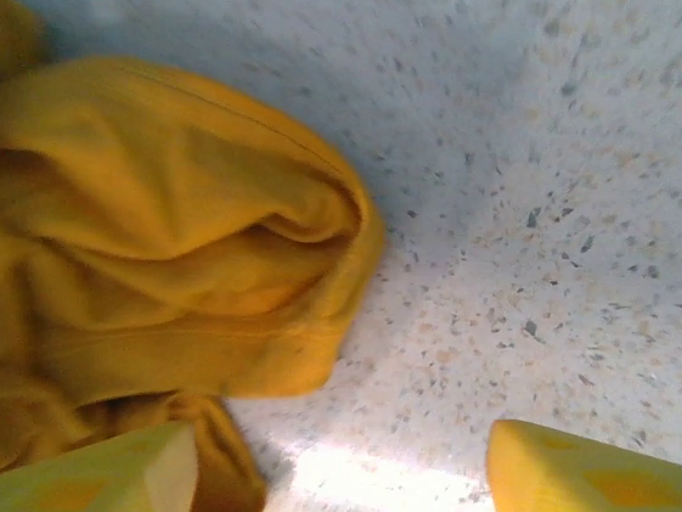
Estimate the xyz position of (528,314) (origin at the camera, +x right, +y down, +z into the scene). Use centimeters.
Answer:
(5.4, 1.7, 13.9)

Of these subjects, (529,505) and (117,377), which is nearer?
(529,505)

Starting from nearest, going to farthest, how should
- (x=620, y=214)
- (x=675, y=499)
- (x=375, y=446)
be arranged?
(x=675, y=499)
(x=620, y=214)
(x=375, y=446)

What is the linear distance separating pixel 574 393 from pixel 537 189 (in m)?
0.060

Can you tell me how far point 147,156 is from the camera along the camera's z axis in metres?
0.130

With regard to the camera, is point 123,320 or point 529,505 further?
point 123,320

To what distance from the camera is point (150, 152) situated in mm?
130

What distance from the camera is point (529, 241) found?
0.137m

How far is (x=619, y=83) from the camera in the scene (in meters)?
0.128

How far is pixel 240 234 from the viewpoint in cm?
14.6

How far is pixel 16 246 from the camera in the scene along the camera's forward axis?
0.126 m

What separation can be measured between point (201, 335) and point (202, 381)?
1.6 cm

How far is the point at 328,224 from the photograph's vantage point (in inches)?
5.56

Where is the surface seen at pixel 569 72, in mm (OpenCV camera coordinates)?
(63, -50, 132)

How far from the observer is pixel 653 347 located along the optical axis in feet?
0.426

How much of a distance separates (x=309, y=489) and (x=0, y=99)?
153mm

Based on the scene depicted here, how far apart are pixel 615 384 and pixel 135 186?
145mm

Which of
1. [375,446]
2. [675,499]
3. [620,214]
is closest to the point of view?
[675,499]

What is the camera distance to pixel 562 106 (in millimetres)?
133

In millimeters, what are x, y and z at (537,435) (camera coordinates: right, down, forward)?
(34, 31, 81)

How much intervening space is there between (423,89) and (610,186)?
0.059 metres

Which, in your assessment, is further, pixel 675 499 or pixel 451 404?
pixel 451 404

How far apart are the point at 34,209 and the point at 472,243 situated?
0.124 metres
